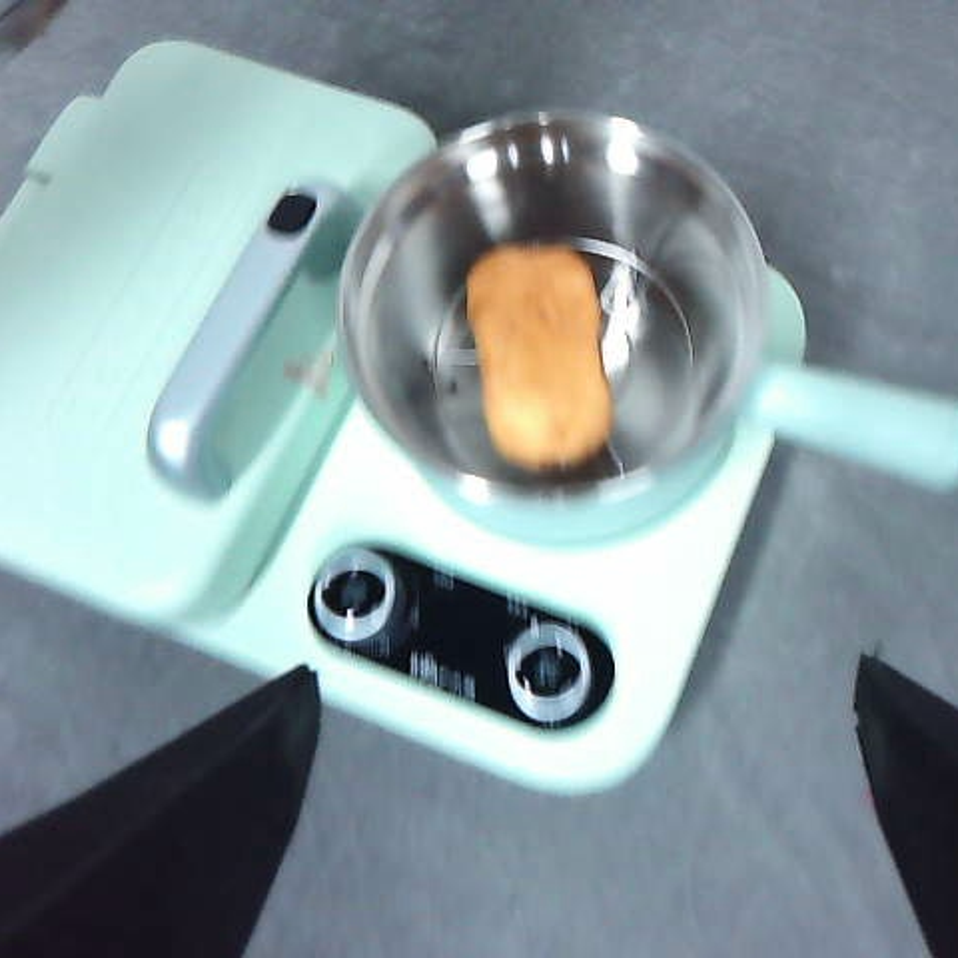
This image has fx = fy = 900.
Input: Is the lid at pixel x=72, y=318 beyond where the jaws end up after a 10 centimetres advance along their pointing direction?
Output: yes
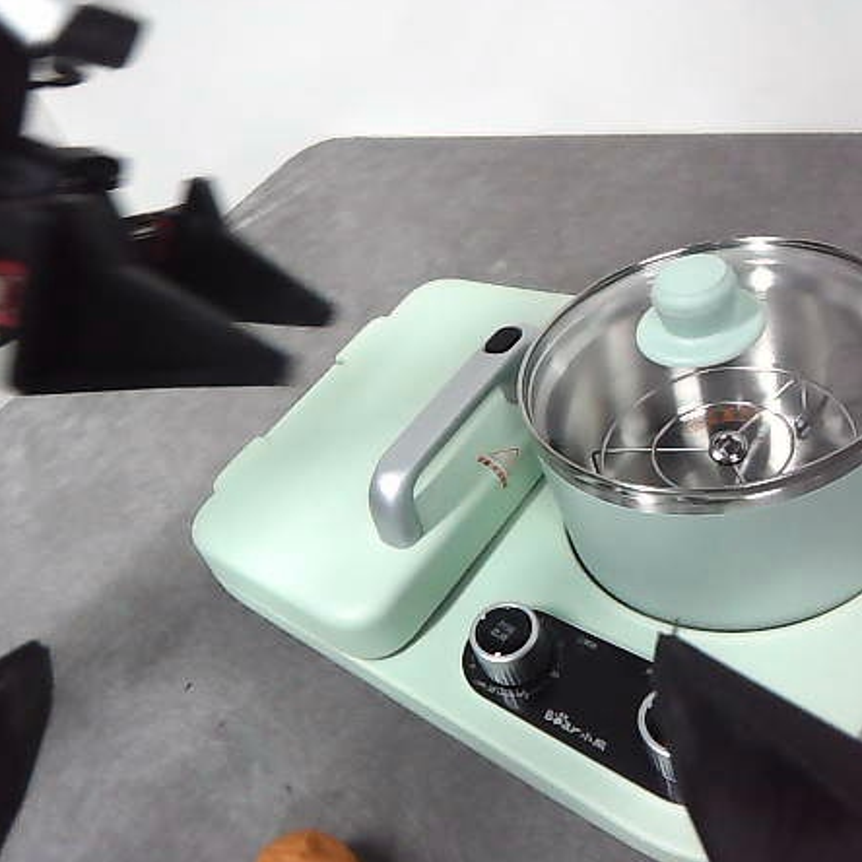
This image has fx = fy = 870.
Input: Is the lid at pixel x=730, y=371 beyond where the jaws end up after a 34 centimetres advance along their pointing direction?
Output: no
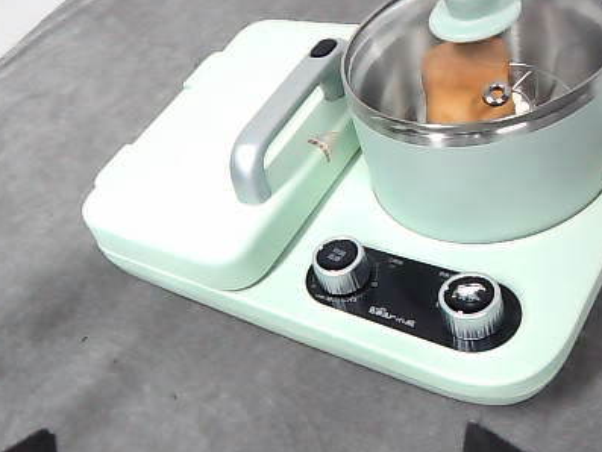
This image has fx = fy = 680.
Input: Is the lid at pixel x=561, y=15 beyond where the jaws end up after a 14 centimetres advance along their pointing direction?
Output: yes
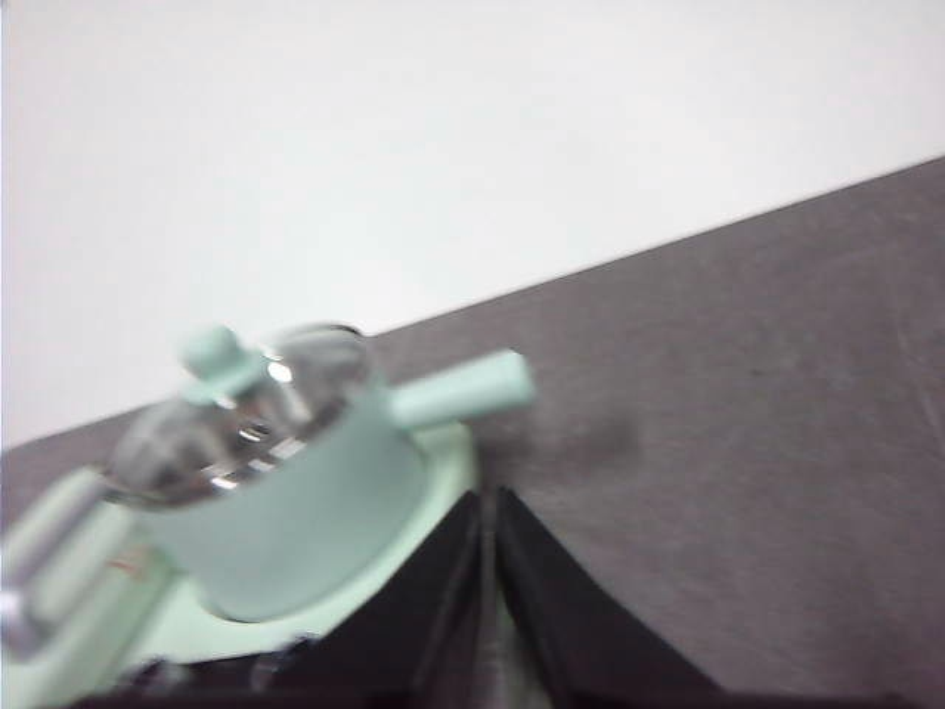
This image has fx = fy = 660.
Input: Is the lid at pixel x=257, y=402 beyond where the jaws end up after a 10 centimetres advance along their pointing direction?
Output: yes
